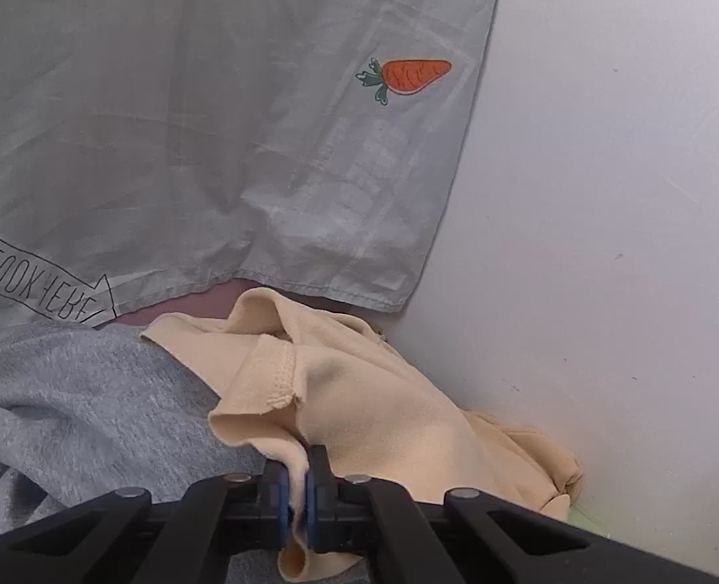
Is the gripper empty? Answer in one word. No
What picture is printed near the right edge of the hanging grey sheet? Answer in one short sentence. It has an orange carrot with green leaves printed on it.
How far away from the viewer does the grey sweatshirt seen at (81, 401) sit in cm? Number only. 15.4
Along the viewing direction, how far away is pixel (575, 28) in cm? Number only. 29.4
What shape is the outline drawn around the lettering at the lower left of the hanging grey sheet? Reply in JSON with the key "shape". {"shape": "arrow"}
